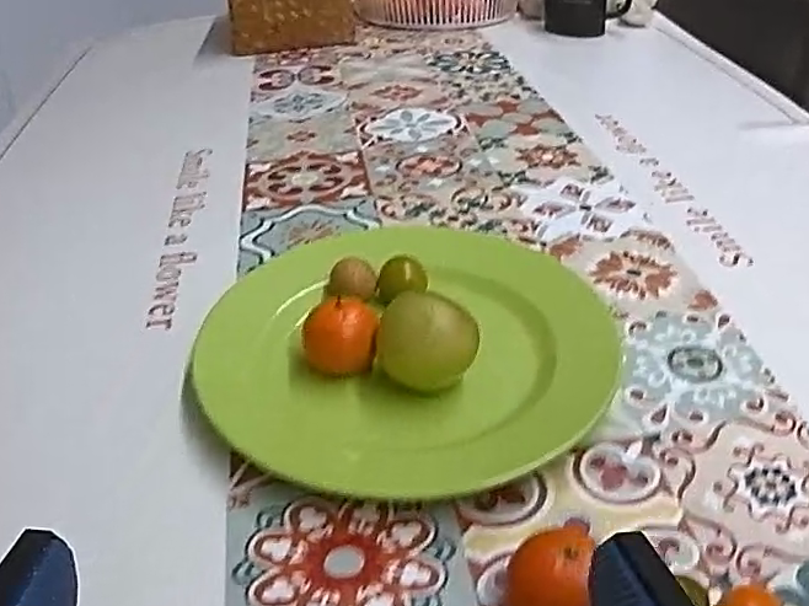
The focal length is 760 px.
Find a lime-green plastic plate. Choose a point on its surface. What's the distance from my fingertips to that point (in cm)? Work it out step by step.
Where the fingertips would meet: pixel (330, 536), depth ≈ 13.1 cm
Lime-green plastic plate: pixel (541, 382), depth ≈ 37.1 cm
Ahead = object depth - fingertip depth = 37.1 - 13.1 = 24.0 cm
Right of the fingertips ≈ 10.6 cm
Down from the fingertips ≈ -1.3 cm
Total distance = sqrt(ahead^2 + right^2 + down^2) = sqrt(24.0^2 + 10.6^2 + (-1.3)^2) = 26.3 cm
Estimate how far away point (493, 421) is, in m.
0.355
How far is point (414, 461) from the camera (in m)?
0.329
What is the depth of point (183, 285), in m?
0.488
